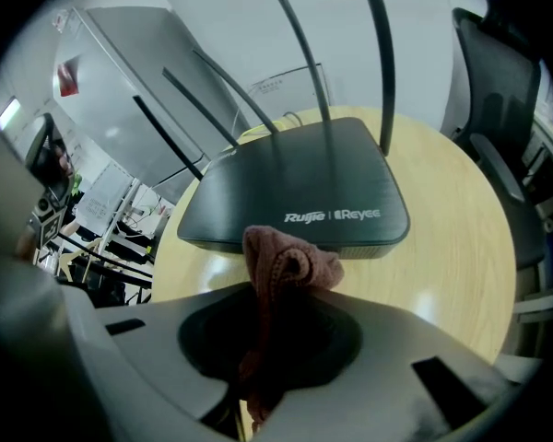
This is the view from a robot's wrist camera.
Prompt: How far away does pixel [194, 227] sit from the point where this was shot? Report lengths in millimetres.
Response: 151 mm

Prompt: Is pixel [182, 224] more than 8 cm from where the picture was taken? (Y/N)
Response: Y

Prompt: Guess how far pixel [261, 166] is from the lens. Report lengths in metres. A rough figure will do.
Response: 0.16 m

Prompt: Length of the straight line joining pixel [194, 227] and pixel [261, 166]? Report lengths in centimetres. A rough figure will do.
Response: 11 cm

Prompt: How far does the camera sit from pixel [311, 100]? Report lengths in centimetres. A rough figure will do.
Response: 42 cm

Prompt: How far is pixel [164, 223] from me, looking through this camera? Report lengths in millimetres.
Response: 777 mm

